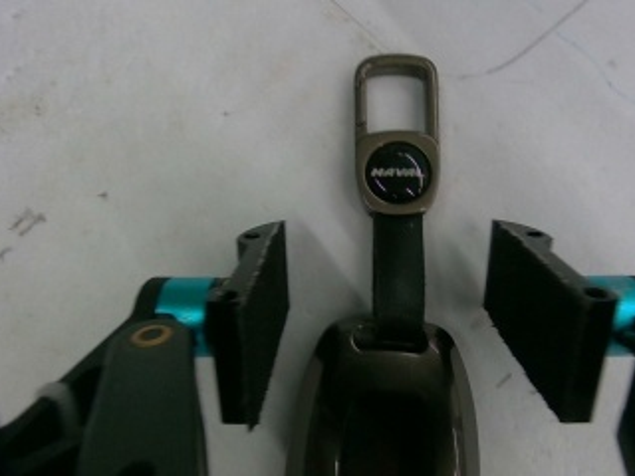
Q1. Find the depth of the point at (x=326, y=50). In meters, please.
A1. 0.113 meters.

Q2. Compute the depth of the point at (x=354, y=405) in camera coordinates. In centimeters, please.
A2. 8.8 centimeters.

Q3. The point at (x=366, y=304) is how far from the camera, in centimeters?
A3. 10.3 centimeters.

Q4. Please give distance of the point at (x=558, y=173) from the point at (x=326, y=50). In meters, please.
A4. 0.067 meters.

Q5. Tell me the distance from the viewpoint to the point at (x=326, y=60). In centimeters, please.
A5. 11.2 centimeters.

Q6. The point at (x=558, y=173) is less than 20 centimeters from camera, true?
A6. Yes.

